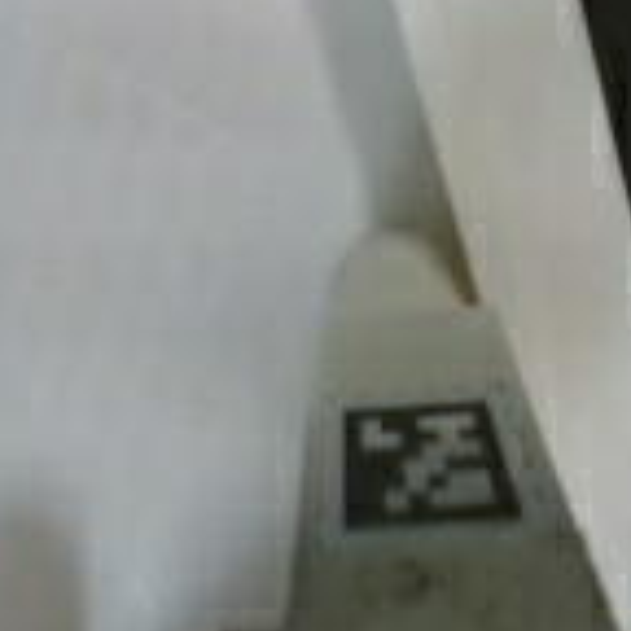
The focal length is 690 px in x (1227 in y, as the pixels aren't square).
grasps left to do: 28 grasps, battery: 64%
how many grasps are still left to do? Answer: there are 28 grasps left to do.
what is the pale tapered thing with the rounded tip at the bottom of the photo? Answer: it's a finger of the gripper.
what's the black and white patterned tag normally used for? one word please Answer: tracking
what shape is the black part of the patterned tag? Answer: it's roughly square.
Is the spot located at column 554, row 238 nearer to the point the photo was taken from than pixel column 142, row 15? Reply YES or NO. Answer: YES
